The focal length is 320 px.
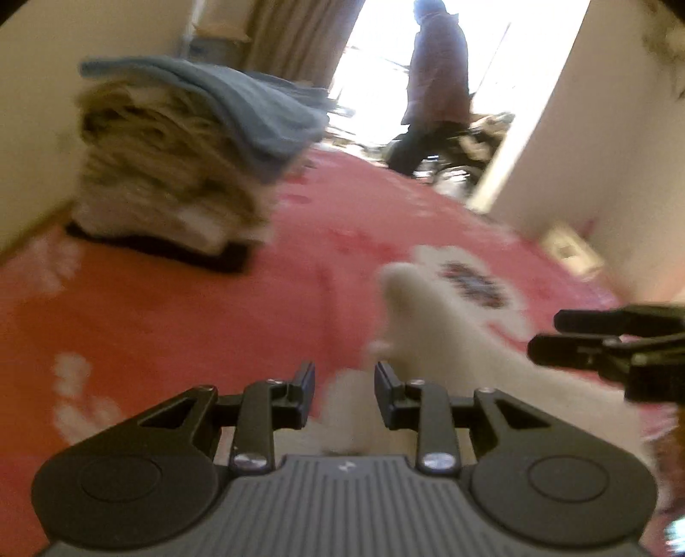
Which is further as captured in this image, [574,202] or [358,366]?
[574,202]

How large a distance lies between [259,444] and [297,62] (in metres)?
1.62

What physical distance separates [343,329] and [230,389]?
0.12m

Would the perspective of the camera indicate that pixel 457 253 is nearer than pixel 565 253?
Yes

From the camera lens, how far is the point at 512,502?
4.0 cm

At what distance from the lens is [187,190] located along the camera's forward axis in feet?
0.73

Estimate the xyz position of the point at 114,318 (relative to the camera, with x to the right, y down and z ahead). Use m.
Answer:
(-0.169, 0.020, 0.187)

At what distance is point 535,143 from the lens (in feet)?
4.45

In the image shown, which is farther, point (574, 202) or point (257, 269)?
point (574, 202)

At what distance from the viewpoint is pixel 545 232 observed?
153.8 centimetres

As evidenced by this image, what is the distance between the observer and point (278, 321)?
0.836 ft

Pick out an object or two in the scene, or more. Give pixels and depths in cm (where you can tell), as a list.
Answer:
- person (433, 86)
- red floral bedspread (171, 326): 20.7 cm
- white garment (433, 339): 18.3 cm

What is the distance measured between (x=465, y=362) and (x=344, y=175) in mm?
537

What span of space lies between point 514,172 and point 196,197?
5.616 feet

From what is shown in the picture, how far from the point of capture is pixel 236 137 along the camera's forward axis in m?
0.19

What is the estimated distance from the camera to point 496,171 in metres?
1.62

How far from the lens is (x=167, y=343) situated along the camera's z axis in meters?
0.19

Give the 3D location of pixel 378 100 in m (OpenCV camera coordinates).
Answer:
(0.304, -1.759, 2.564)
